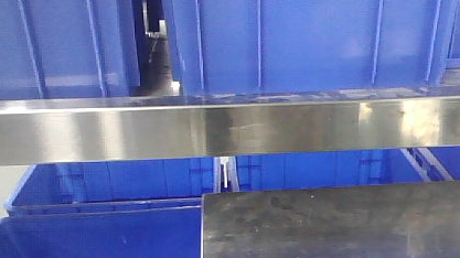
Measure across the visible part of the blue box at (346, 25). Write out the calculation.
True size ~ 31.9 cm
Edges: (168, 25), (452, 25)
Size in the image = 452 - 168 = 284 px
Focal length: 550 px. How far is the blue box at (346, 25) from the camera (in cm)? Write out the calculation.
Depth = focal length * true size / size in the image = 550 * 31.9 / 284 = 61.8 cm
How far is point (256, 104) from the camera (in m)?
0.578
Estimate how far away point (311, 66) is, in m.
0.627
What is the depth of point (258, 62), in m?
0.617
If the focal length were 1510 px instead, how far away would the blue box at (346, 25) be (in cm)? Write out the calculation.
Depth = focal length * true size / size in the image = 1510 * 31.9 / 284 = 169.6 cm
